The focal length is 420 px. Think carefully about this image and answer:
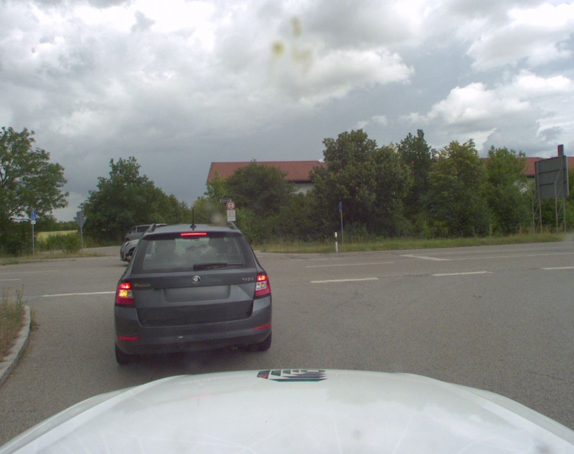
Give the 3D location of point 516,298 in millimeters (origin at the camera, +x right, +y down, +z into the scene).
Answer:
(3914, 1195, 7156)

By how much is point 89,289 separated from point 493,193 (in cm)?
3064

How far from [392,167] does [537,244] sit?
1083 cm

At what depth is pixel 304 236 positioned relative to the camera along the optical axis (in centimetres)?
3225

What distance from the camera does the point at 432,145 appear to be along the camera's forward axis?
121ft

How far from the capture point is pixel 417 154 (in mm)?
37490

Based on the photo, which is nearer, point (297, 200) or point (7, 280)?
point (7, 280)

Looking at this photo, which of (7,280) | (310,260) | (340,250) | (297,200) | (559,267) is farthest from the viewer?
(297,200)

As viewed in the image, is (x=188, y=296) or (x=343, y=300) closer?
(x=188, y=296)

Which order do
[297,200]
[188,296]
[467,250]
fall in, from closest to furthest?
[188,296]
[467,250]
[297,200]

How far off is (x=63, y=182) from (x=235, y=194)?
43.8 ft

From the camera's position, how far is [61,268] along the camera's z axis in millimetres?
16967

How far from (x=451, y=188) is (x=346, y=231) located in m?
10.8

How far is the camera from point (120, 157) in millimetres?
43390

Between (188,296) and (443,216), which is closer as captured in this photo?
(188,296)

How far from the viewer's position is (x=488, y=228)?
1174 inches

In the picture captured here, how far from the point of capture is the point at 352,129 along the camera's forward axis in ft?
101

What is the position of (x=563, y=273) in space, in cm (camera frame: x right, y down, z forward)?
(633, 105, 959)

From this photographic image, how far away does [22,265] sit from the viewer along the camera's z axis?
20302mm

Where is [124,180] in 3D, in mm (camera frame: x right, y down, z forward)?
(-16571, -4741, 42343)

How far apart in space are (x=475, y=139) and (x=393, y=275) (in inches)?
1007

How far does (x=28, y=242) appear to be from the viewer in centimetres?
2678

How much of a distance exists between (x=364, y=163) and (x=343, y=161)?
2356mm
